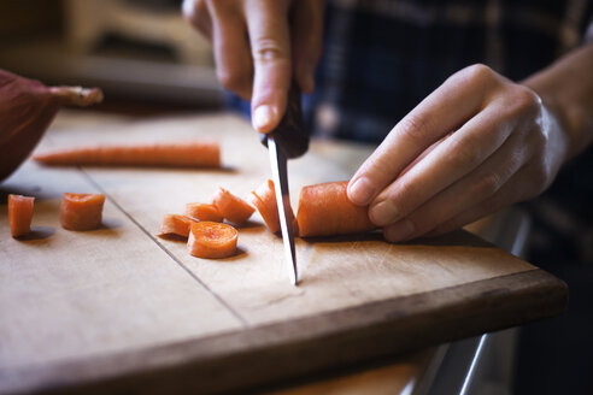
foreground pick, the carrot piece at pixel 136,155 vs the knife: knife
viewer distance to the spot at pixel 316,217 (m): 0.51
the black knife handle camera depth (m): 0.57
the spot at pixel 373,269 range from camera (m): 0.48
the spot at pixel 36,127 distance from viewpoint (m): 0.56
